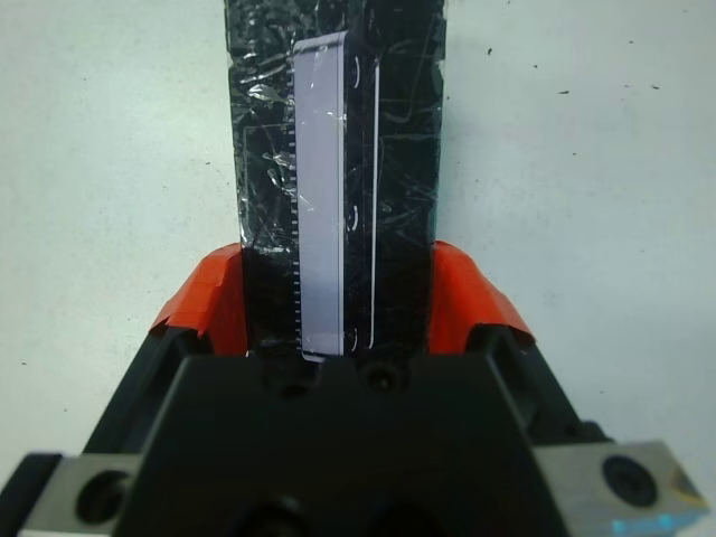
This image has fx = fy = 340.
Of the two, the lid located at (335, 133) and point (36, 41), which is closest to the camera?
The lid located at (335, 133).
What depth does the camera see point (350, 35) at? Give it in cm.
8.8cm.
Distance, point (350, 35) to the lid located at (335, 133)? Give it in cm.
2.5cm.
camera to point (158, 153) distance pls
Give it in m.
0.151m.
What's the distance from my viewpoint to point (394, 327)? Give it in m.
0.109m.
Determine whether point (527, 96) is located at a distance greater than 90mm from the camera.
Yes.
